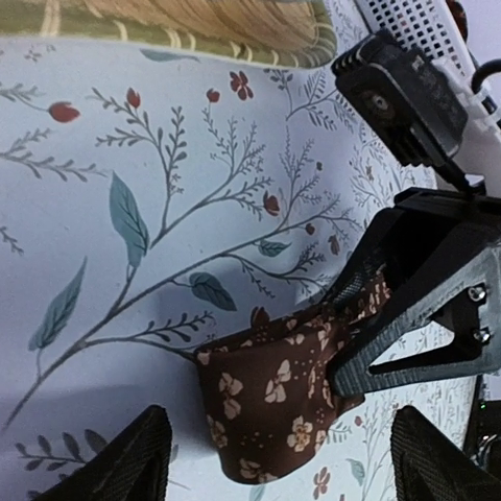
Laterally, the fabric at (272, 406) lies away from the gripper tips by 0.2 centimeters left.
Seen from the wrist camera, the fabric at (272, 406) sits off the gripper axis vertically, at 0.6 centimeters up.
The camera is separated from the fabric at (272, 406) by 9.3 centimeters.
